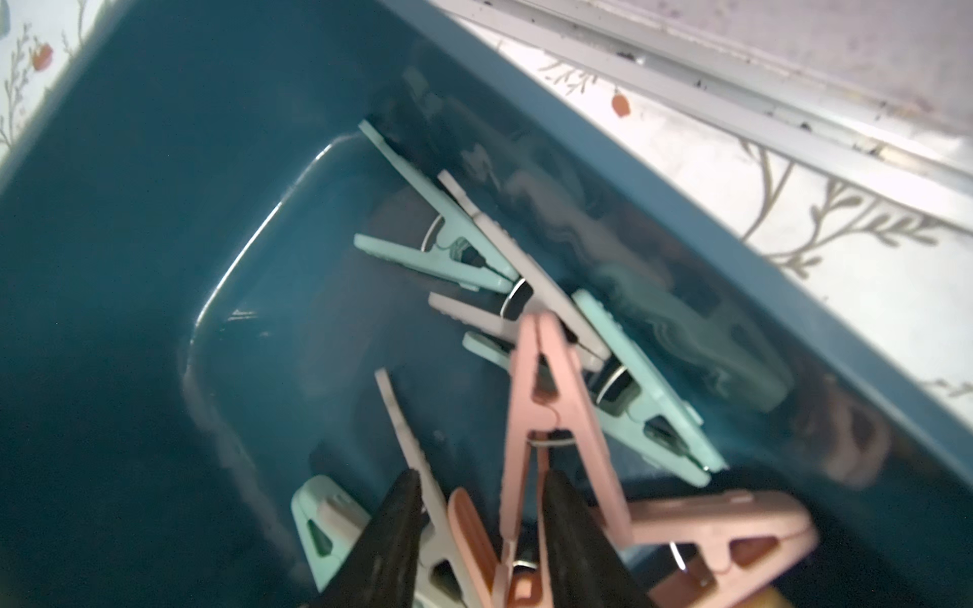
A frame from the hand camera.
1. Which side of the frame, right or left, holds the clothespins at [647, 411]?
right
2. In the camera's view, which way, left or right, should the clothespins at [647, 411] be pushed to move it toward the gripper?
left
